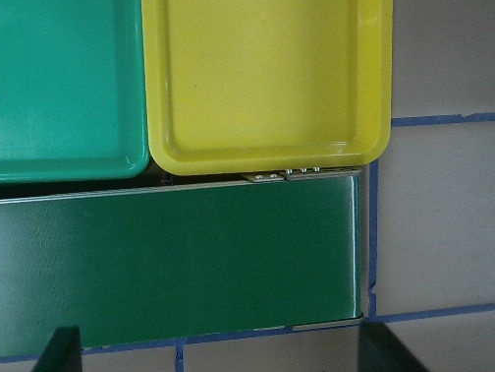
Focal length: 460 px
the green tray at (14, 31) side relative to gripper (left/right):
Left
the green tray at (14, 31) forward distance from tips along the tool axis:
0.325 metres
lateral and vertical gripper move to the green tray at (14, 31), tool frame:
Left 0.185 metres; up 0.164 metres
